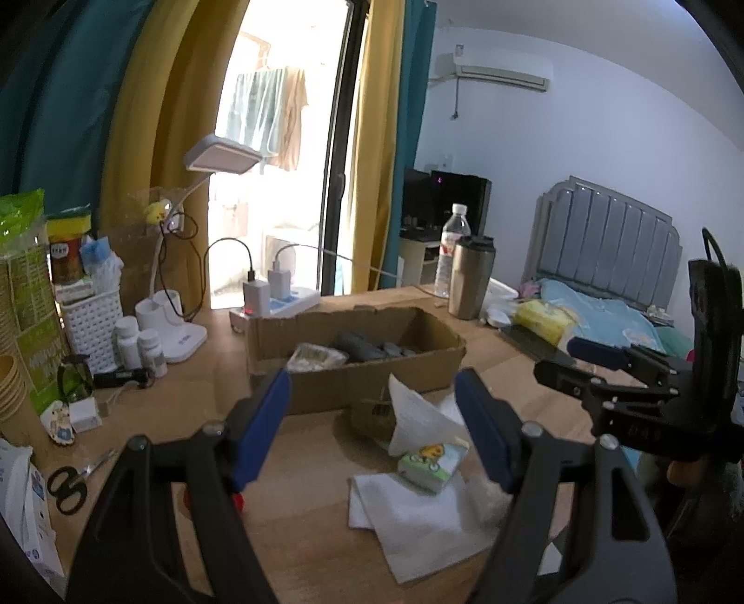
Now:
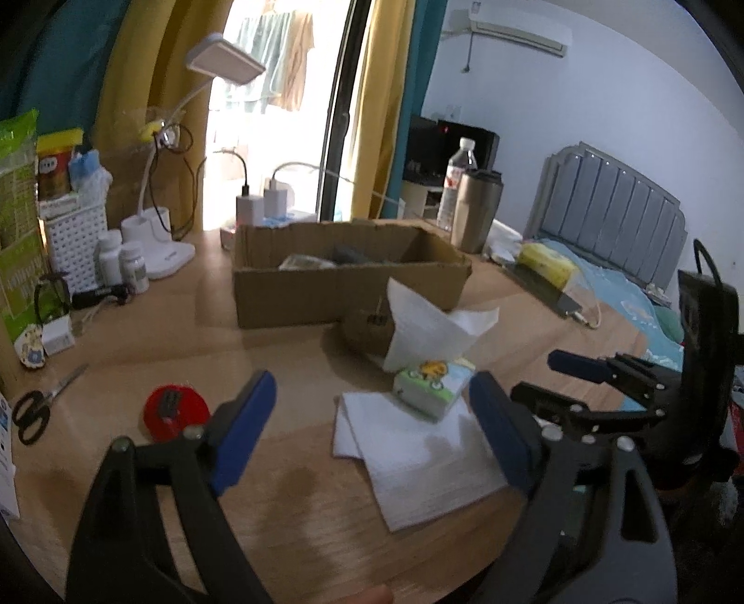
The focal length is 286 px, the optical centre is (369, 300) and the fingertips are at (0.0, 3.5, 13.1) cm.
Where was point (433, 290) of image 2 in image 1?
[430, 373]
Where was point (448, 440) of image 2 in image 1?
[446, 509]
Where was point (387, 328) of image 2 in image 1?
[390, 419]
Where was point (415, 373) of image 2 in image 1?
[415, 457]
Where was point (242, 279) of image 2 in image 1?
[258, 380]
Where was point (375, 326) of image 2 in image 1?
[380, 417]
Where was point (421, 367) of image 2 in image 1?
[421, 451]
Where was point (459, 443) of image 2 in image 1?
[455, 510]
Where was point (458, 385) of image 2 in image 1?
[453, 464]
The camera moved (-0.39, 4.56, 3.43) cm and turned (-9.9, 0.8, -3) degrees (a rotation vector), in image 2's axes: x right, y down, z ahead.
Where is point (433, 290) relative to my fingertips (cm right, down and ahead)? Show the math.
Same point in image 1: (430, 373)
Lens distortion: too large to triangulate
Depth by eye ~ 31.5 cm
Right of the camera = (x - centre x) * depth / focal length = (433 - 369) * 31.5 / 286 = 7.0 cm
Down from the camera = (y - centre y) * depth / focal length = (290 - 300) * 31.5 / 286 = -1.1 cm
Offset = (right, down, depth) - fingertips = (7.0, -1.1, 31.5) - (0.0, 3.5, 13.1) = (7.0, -4.6, 18.4) cm
Between the fingers? no
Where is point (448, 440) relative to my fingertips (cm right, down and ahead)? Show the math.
Same point in image 1: (446, 509)
Lens distortion: too large to triangulate
Depth by eye ~ 19.0 cm
Right of the camera ~ 5.9 cm
Down from the camera ~ 10.5 cm
Offset = (right, down, depth) - fingertips = (5.9, 10.5, 19.0) - (0.0, 3.5, 13.1) = (5.9, 7.0, 5.9) cm
Between the fingers? no
